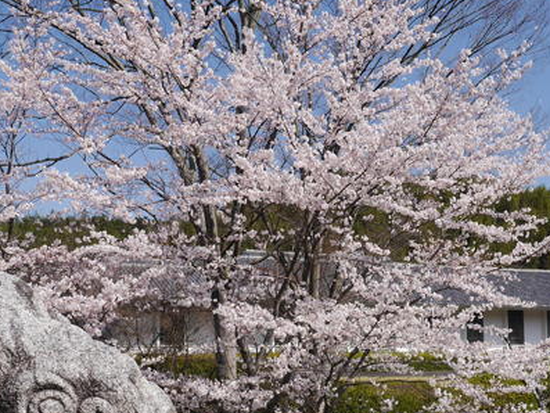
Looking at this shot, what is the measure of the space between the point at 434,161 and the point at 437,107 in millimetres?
739

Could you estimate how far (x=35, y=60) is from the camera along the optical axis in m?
11.8

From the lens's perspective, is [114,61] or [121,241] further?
[114,61]

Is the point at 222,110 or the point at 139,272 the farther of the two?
the point at 139,272

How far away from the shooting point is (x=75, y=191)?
10.0m

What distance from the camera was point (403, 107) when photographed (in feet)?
33.7

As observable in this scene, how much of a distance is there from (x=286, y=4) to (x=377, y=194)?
10.9 ft

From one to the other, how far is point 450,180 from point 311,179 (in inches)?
80.0

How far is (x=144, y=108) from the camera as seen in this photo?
1160 centimetres

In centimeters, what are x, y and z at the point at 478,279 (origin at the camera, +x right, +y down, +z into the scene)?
(301, 107, 1103)

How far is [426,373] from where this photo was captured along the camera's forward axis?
1964 cm

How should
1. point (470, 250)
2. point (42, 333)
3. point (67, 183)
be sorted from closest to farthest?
1. point (42, 333)
2. point (67, 183)
3. point (470, 250)

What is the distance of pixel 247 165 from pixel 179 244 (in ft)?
6.67

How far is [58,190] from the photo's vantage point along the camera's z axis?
10158 millimetres

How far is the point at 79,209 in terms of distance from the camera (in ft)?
33.8

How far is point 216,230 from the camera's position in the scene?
11.3m

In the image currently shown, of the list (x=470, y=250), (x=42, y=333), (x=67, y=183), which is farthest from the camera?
(x=470, y=250)

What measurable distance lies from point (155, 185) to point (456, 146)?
14.3 feet

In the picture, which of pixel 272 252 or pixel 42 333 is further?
pixel 272 252

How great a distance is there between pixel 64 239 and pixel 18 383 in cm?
1242

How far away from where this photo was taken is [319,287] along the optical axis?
38.8 feet

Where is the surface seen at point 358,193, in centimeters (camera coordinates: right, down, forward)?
(108, -17, 988)

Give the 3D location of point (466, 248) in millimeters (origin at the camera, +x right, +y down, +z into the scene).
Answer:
(2896, 633, 11343)
